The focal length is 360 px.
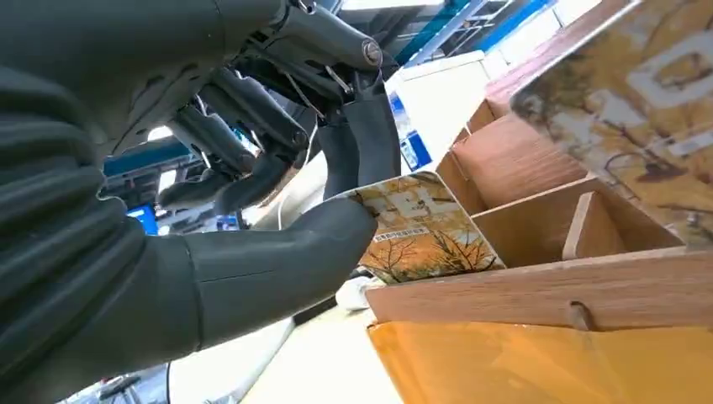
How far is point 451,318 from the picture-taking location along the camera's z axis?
0.392 ft

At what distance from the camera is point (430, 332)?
0.132 metres

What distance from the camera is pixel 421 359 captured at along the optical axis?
0.143m

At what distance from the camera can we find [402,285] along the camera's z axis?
5.20 inches

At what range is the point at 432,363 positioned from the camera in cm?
13.7
